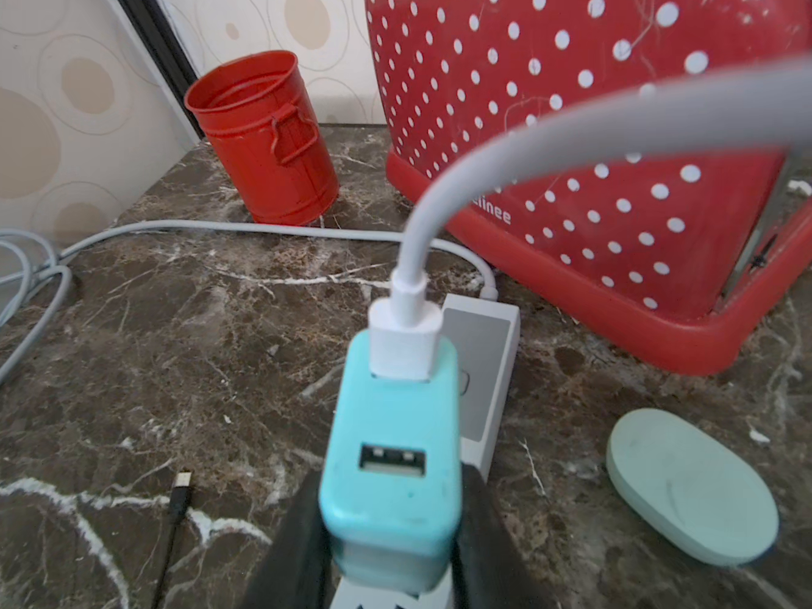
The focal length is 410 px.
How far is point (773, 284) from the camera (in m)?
0.202
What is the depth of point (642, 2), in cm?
13.5
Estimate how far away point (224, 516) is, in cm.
22.4
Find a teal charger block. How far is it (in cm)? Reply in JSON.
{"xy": [393, 463], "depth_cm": 7.7}
